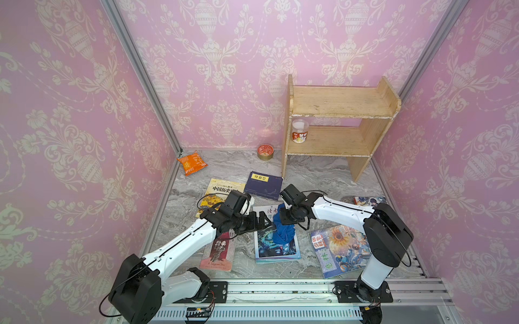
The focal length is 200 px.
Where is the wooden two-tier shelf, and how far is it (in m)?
(376, 106), 0.791 m
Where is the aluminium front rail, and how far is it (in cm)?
(283, 301), 72.9 cm
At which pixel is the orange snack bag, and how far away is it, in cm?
(192, 163), 111.7 cm
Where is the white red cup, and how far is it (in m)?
(300, 127), 0.945 m
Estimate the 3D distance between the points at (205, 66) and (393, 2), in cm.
76.3
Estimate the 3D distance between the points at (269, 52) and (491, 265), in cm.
106.0
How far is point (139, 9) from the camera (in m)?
0.741
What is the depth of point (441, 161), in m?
0.783
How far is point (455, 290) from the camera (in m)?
0.720
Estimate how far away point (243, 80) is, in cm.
94.3
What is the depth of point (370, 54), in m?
0.850
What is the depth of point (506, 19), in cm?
58.4
